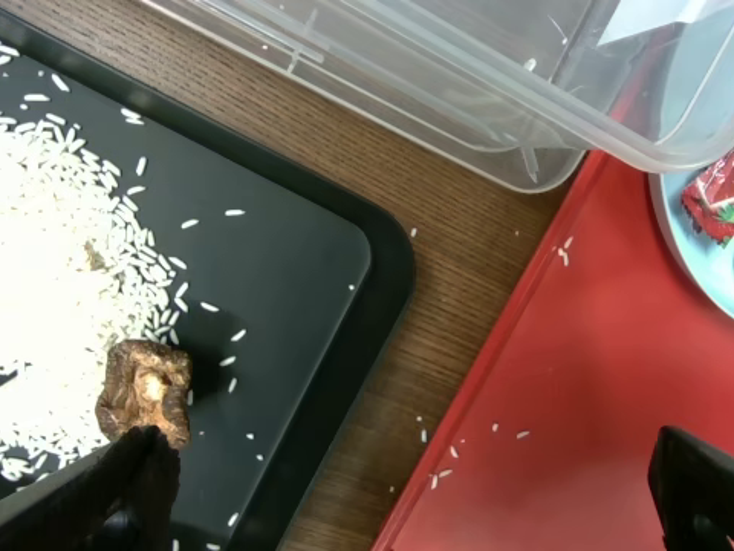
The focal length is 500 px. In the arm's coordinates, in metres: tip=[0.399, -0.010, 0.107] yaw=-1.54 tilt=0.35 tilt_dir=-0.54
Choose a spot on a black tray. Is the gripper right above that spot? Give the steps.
Black tray: pixel (291, 291)
Where the gripper would land: (358, 314)
Offset right in the image ≈ -0.027 m
Offset up in the image ≈ 0.011 m
Image right, in the arm's axes = (cos(yaw), sin(yaw)) = (cos(-1.54), sin(-1.54)) = (0.031, -1.000)
Image up, in the arm's axes = (-sin(yaw), cos(yaw)) = (1.000, 0.031)
Move = offset right · image right + offset up · image up = -0.027 · (0.031, -1.000) + 0.011 · (1.000, 0.031) = (0.010, 0.027) m
New position = tip + move = (0.399, -0.010) + (0.010, 0.027) = (0.409, 0.017) m
Distance to move = √(0.010² + 0.027²) = 0.029 m
Lined up (within 0.02 m)? 0.029 ≥ 0.02, so no
